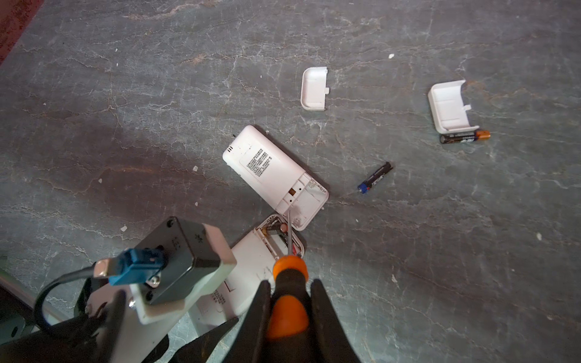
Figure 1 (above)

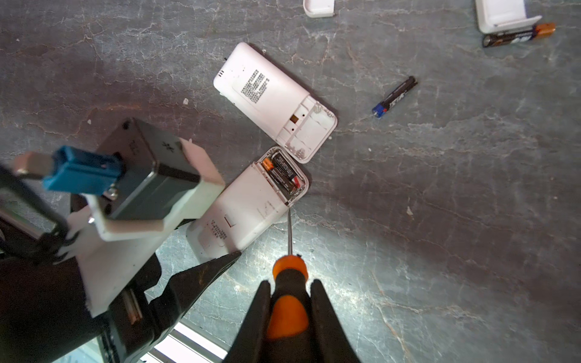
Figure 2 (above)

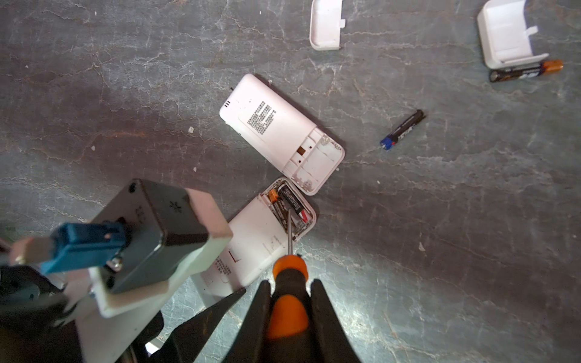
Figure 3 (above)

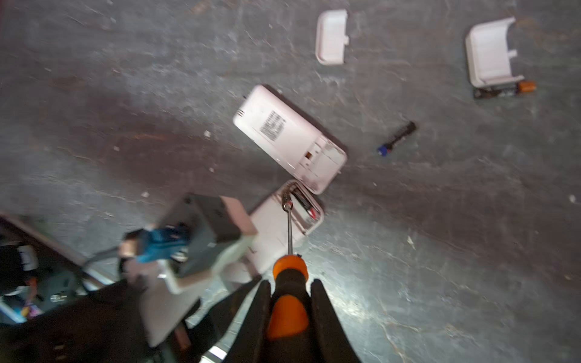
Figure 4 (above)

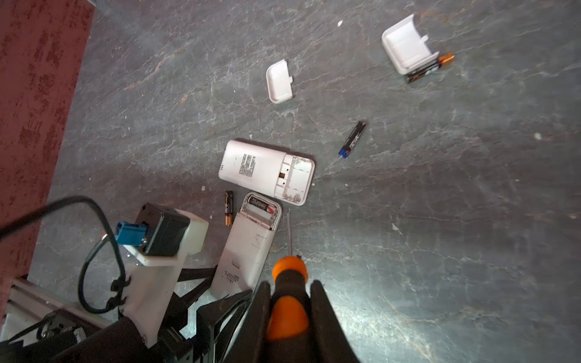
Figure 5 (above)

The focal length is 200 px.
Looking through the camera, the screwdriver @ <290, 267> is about 9.2 cm away.
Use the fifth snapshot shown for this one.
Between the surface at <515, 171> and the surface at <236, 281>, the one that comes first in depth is the surface at <515, 171>.
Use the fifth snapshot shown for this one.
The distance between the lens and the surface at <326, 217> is 23.4 cm.
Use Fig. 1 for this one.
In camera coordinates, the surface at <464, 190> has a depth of 21.3 cm.
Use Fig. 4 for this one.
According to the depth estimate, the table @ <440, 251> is 20.1 cm from the camera.
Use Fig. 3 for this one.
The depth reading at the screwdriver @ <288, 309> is 7.0 cm.
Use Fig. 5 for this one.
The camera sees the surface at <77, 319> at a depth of 36.1 cm.
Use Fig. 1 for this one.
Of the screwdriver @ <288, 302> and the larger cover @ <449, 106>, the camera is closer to the screwdriver.
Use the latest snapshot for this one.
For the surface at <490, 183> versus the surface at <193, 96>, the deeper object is the surface at <193, 96>.
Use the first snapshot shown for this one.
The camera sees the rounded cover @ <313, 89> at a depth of 26.5 cm.
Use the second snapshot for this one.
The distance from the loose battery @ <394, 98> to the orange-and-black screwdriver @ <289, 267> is 16.7 cm.
